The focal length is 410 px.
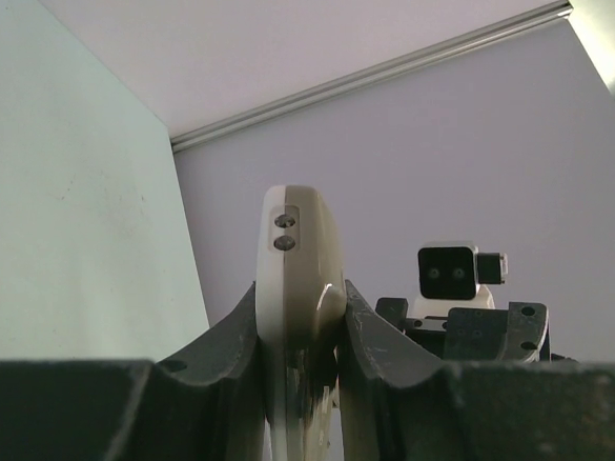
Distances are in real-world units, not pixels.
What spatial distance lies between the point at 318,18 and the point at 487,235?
514mm

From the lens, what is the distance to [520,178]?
813 mm

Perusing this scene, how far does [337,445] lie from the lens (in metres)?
0.752

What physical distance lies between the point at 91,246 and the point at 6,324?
163 millimetres

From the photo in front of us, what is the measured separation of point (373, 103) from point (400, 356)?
890 millimetres

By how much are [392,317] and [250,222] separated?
63.7 cm

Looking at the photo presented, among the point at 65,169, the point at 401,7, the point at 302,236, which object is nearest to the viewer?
the point at 302,236

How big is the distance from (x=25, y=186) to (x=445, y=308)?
424 mm

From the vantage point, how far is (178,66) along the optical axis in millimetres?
736

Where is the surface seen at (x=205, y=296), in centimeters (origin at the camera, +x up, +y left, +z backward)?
(-13.8, 21.4, -86.3)

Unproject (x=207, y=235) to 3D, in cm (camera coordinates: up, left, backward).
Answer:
(-1.0, 21.8, -89.6)

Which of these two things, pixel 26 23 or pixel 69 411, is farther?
pixel 26 23

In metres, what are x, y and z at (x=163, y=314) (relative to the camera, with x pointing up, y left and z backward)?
(-0.126, 0.218, -0.620)

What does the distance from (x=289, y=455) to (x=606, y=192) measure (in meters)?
0.895

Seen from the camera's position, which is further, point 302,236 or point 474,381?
point 302,236

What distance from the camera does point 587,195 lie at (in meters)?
0.783

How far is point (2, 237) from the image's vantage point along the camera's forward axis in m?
0.372

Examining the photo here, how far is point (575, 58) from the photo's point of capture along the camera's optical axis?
85.6 centimetres

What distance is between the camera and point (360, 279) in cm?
81.9

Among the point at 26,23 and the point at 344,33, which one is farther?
the point at 344,33

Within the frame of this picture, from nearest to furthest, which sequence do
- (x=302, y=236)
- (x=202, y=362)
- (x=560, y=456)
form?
(x=560, y=456) → (x=202, y=362) → (x=302, y=236)

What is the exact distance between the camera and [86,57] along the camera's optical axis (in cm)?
63.7

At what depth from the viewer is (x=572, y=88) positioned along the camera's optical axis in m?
0.841
